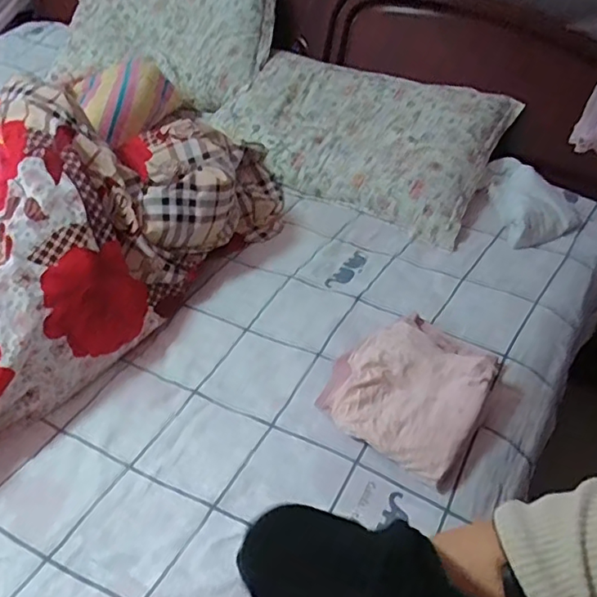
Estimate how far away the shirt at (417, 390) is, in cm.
90.7
